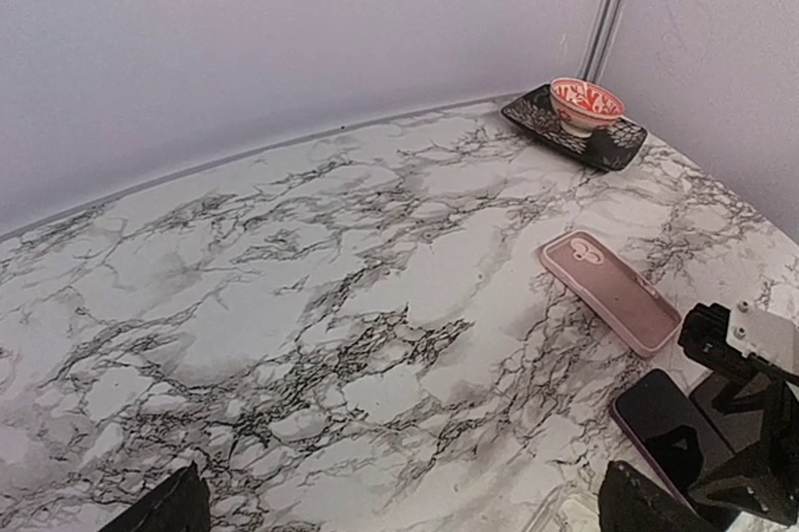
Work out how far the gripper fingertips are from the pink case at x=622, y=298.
About 15.5 inches straight-line.
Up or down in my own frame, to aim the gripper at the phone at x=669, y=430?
The gripper should go down.
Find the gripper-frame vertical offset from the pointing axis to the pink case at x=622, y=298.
It's 4.9 inches down in the gripper's frame.
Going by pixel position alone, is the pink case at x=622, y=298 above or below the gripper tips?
In the picture, the pink case at x=622, y=298 is above the gripper tips.
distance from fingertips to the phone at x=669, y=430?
Distance is 12.5 inches.
